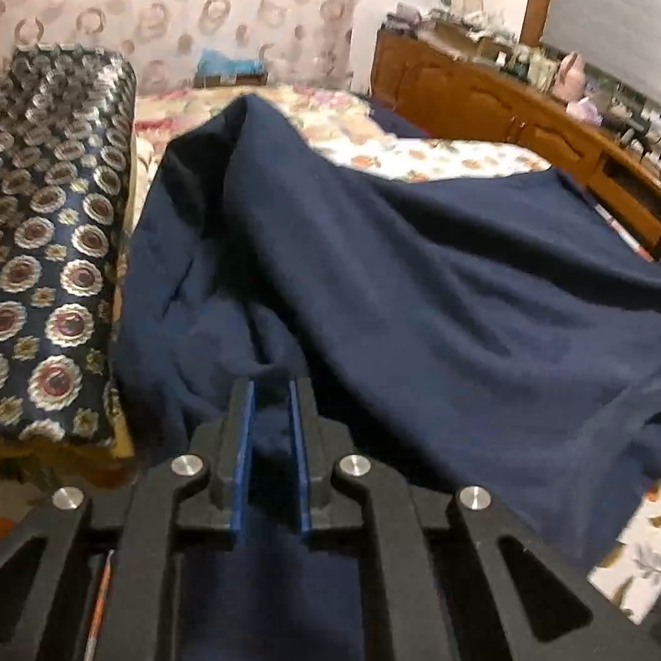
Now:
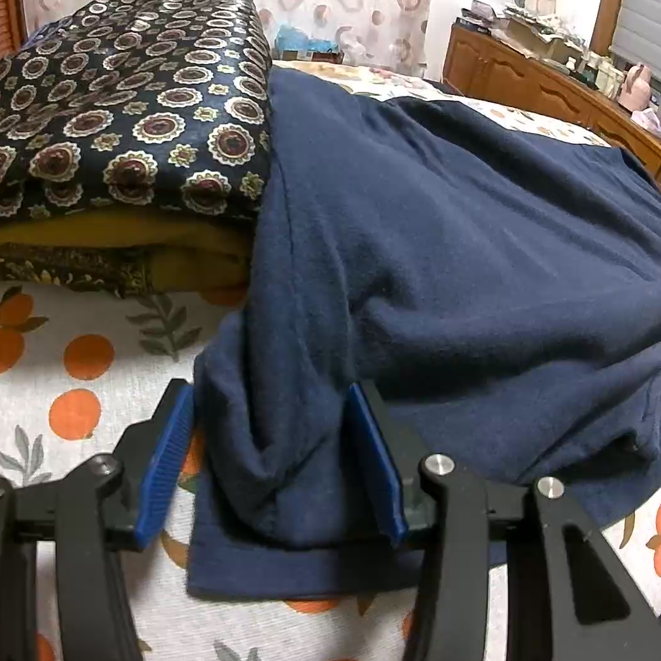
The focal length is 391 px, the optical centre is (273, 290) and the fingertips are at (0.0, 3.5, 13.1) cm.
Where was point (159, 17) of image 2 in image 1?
[13, 143]
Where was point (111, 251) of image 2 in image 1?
out of view
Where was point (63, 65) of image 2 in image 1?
out of view
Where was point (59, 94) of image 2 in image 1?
out of view
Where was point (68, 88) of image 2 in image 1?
out of view
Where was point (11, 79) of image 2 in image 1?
out of view
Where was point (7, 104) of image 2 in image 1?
out of view
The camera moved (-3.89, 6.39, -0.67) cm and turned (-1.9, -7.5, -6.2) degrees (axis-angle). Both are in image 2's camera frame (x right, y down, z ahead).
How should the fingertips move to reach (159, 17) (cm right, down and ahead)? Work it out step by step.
Same point in image 1: (13, 143)
Lens distortion: too large to triangulate
Estimated depth ≈ 18.0 cm
Right of the camera ≈ -6.7 cm
Down from the camera ≈ -16.0 cm
Offset = (right, down, depth) - fingertips = (-6.7, -16.0, 18.0) - (0.0, 3.5, 13.1) = (-6.7, -19.5, 4.9) cm
Would the fingertips close on that exact spot? no
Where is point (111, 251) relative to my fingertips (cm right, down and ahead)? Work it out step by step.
Same point in image 1: out of view, so can't triangulate
Estimated depth ≈ 13.6 cm
Right of the camera ≈ -6.0 cm
Down from the camera ≈ -1.5 cm
Offset = (right, down, depth) - fingertips = (-6.0, -1.5, 13.6) - (0.0, 3.5, 13.1) = (-6.0, -5.0, 0.5) cm
Would the fingertips close on that exact spot? no
